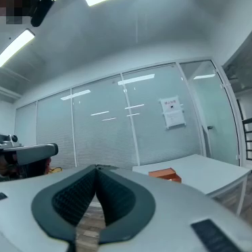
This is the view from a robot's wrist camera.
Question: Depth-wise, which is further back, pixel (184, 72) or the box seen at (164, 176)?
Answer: Pixel (184, 72), I'd say.

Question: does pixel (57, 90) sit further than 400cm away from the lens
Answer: no

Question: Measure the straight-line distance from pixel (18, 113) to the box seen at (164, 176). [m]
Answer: ~3.699m

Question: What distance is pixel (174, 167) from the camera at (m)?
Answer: The depth is 1.278m.

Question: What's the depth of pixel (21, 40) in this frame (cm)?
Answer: Somewhere near 70.1cm.

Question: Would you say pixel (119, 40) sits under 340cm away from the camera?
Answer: yes

